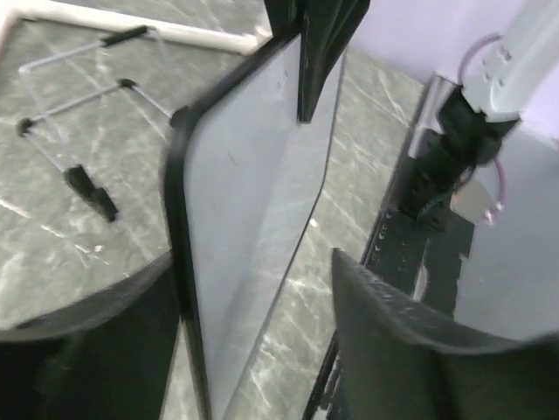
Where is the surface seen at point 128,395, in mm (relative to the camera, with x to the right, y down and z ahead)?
(-34, 42, 84)

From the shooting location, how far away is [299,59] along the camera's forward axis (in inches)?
7.59

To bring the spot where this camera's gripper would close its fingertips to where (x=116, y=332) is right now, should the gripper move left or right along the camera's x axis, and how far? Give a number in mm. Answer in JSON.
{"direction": "left", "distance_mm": 26}

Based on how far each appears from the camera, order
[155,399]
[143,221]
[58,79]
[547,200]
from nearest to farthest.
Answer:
1. [155,399]
2. [143,221]
3. [58,79]
4. [547,200]

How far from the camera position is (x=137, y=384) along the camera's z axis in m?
0.09

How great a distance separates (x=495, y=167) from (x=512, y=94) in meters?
0.26

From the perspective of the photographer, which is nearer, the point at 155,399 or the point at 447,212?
the point at 155,399

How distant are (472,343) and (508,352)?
0.075 feet

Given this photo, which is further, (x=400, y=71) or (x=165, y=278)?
(x=400, y=71)

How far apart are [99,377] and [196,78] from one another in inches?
21.69

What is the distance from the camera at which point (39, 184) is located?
403mm

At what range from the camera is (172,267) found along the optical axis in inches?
4.74

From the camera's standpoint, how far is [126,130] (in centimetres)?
47.4

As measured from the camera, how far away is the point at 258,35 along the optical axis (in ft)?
1.95

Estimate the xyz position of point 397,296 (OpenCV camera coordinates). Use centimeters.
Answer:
(3.1, 2.2, 9.8)

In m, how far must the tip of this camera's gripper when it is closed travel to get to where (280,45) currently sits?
0.09

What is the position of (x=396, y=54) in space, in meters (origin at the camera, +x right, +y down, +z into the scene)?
(0.235, -0.313, 0.763)

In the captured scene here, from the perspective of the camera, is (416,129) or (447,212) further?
(416,129)

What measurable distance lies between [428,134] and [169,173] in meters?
0.61

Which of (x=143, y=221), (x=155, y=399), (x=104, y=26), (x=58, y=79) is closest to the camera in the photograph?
(x=155, y=399)

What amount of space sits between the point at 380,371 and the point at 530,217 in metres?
0.63

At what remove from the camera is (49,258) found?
362mm

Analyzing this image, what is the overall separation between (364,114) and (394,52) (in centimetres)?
23.0

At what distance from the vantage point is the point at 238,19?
0.68m

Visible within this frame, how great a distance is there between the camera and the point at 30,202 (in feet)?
1.27

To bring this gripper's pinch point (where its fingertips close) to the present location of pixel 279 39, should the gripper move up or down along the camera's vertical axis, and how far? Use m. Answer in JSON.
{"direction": "up", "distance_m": 0.092}

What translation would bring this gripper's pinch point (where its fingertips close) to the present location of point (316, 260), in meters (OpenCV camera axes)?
(0.051, 0.040, 0.294)
